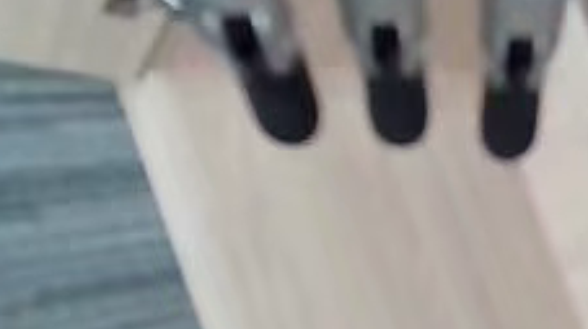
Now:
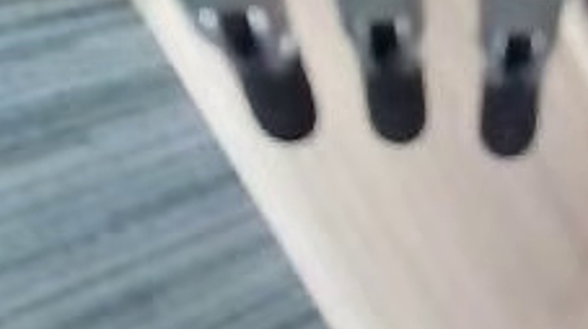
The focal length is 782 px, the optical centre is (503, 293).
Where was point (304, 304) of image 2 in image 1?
out of view
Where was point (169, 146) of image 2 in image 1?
[119, 235]
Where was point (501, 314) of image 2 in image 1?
out of view
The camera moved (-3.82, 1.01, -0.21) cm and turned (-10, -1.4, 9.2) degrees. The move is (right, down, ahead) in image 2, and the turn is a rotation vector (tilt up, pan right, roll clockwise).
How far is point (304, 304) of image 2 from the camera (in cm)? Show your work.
In image 1: out of view, so can't triangulate
Depth ≈ 64.5 cm
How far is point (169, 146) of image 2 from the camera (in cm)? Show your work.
In image 1: (119, 235)
Lens distortion: small
Corrected for the turn = (119, 235) rotated by (10, 1.4, -9.2) degrees = (119, 159)
Disparity in x = 119 - 169 = -50 px
Pixels from centre = 119 - 503 = -384 px
Depth = (focal length · move right - pixels from centre · move ahead) / disparity = (782 · (-3.82) - (-384) · (-0.21)) / (-50) = (-2987.24 - 80.64) / (-50) = -3067.88 / (-50) = 61.4 cm
